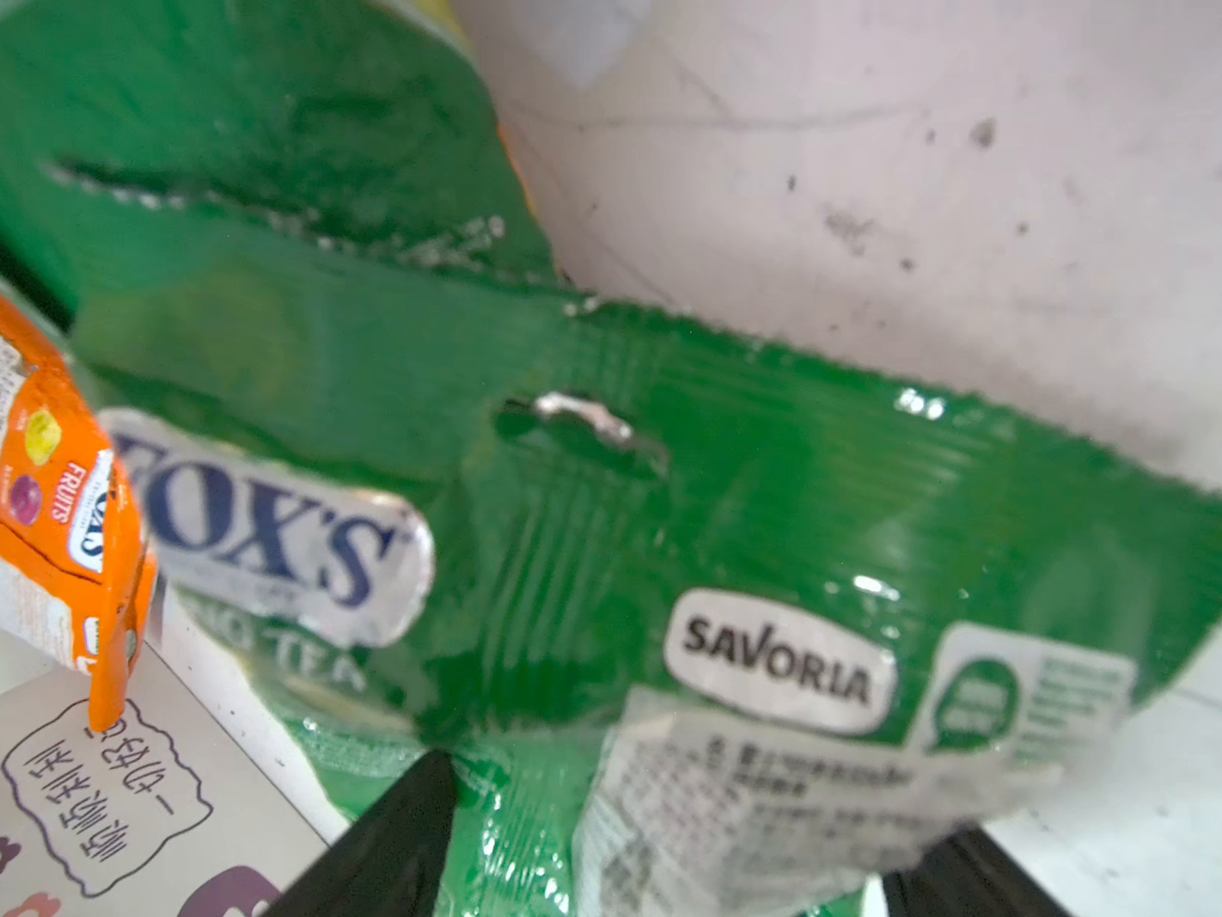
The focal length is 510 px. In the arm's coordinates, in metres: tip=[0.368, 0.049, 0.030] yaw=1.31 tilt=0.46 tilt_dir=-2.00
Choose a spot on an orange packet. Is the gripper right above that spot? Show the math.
Orange packet: at (51, 562)
Where the gripper would land: (693, 705)
Error right in the image ≈ -0.213 m
Error up in the image ≈ -0.003 m
Image right, in the arm's axes = (cos(yaw), sin(yaw)) = (cos(1.31), sin(1.31)) = (0.258, 0.966)
Image up, in the arm's axes = (-sin(yaw), cos(yaw)) = (-0.966, 0.258)
Move = error right * image right + error up * image up = -0.213 * (0.258, 0.966) + (-0.003) * (-0.966, 0.258) = (-0.052, -0.207) m
Target = tip + move = (0.368, 0.049) + (-0.052, -0.207) = (0.316, -0.158) m
Distance to move = sqrt((-0.052)^2 + (-0.207)^2) = 0.213 m
Lined up (within 0.02 m)? 0.213 >= 0.02, so no
